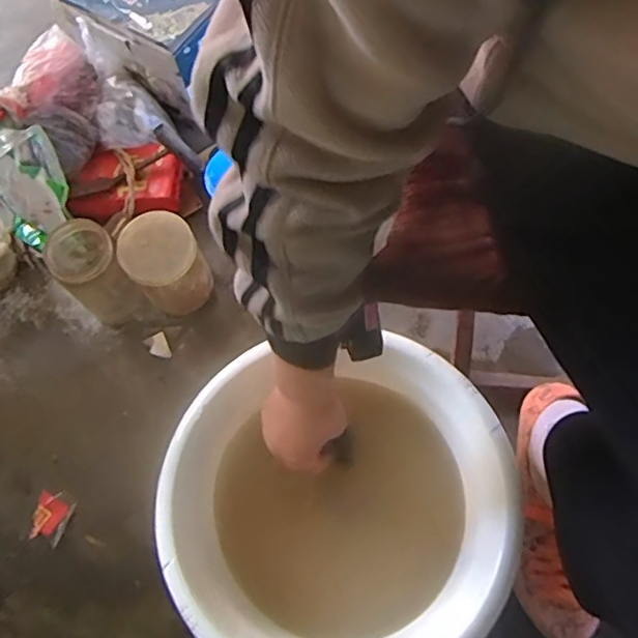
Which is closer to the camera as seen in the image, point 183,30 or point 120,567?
point 120,567

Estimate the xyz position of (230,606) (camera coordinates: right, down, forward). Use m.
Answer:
(-0.075, 0.244, 0.499)

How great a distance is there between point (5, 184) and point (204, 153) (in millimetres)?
254

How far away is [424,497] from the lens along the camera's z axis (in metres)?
0.653

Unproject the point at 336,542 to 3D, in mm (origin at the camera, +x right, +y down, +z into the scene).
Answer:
(18, 240, 631)

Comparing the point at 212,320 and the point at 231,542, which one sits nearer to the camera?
the point at 231,542

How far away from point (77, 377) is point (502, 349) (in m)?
0.515

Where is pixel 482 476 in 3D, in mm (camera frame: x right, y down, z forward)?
(152, 147, 547)

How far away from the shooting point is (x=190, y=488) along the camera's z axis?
0.542 metres

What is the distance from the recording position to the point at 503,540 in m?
0.507

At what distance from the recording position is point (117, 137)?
0.778 m

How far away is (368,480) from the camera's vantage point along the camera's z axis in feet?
2.206

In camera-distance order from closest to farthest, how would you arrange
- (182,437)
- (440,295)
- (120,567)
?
1. (440,295)
2. (182,437)
3. (120,567)

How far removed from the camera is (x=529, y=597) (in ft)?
1.903

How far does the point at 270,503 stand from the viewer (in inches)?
25.72

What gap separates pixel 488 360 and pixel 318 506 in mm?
263

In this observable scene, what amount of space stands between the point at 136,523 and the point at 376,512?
26.2cm

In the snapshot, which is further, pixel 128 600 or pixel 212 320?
pixel 212 320

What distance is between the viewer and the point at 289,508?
2.142 feet

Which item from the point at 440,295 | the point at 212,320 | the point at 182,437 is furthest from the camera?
the point at 212,320

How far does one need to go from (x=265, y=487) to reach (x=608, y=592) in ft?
1.148

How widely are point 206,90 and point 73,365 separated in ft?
1.698

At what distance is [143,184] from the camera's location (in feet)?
2.495
